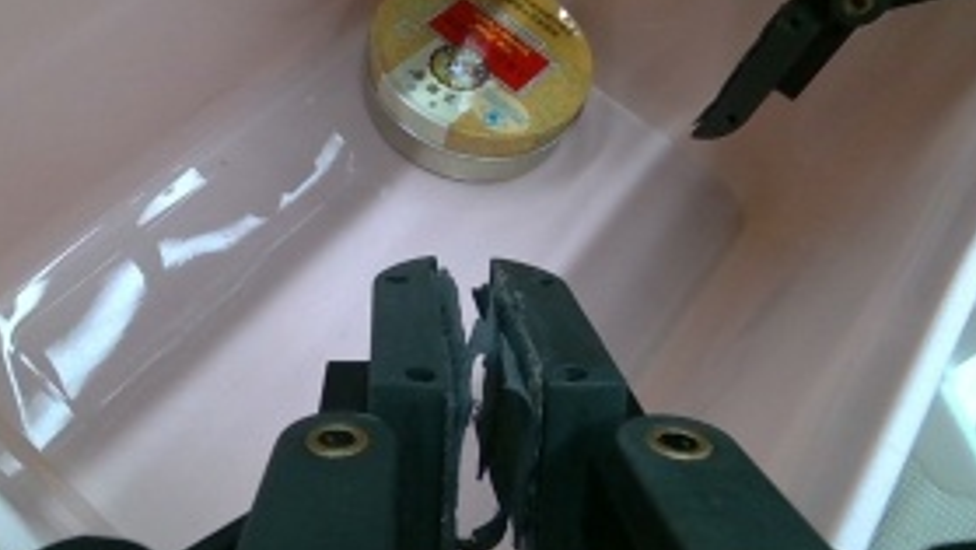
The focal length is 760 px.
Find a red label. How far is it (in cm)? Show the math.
Pixel: (463, 22)
Endpoints: (446, 11), (533, 76)
Size in pixels = sqrt((533 - 446)^2 + (76 - 11)^2) = 109 px
Real size ≈ 3.5 cm
Distance from the camera = focal length * real size / size in pixels = 760 * 3.5 / 109 = 24.4 cm
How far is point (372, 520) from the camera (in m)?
0.062
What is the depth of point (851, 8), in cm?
14.9
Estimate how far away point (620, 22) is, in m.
0.241
